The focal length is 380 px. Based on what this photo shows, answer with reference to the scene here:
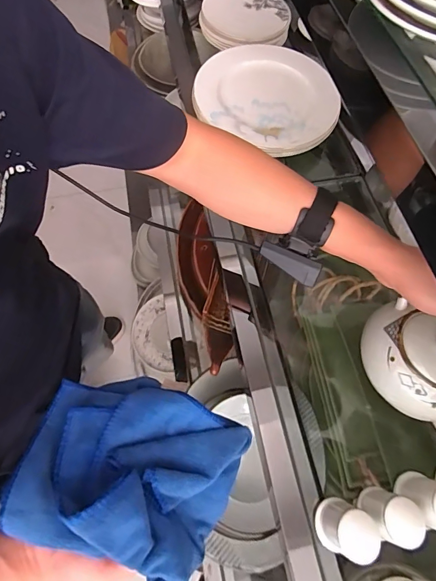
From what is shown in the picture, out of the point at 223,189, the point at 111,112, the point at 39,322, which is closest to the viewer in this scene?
the point at 111,112

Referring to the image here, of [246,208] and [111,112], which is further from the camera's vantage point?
[246,208]

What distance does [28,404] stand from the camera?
0.446 meters

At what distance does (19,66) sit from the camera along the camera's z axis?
20.0 cm

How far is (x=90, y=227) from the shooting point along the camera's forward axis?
5.521 ft

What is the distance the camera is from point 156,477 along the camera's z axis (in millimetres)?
412

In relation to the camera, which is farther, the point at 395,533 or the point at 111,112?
the point at 395,533

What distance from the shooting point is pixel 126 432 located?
444 millimetres

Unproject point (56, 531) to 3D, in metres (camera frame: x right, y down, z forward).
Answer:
(-0.139, 0.192, 0.386)

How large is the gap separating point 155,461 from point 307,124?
21.17 inches

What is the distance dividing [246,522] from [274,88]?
729mm

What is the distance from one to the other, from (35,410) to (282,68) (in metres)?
0.677

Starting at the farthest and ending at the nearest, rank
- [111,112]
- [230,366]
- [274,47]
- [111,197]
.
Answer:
[111,197], [230,366], [274,47], [111,112]

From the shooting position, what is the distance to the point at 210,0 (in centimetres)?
70.9

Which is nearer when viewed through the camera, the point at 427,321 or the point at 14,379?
the point at 14,379

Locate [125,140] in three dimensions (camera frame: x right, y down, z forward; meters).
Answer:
(-0.076, -0.127, 0.291)

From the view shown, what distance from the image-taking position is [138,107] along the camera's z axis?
29.0 cm

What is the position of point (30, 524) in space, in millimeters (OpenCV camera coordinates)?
(-162, 189, 390)

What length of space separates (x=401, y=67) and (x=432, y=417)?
1.262 feet

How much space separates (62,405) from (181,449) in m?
0.152

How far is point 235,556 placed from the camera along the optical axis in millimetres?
763

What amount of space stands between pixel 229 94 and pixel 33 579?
676 millimetres

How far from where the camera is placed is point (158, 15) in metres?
1.114
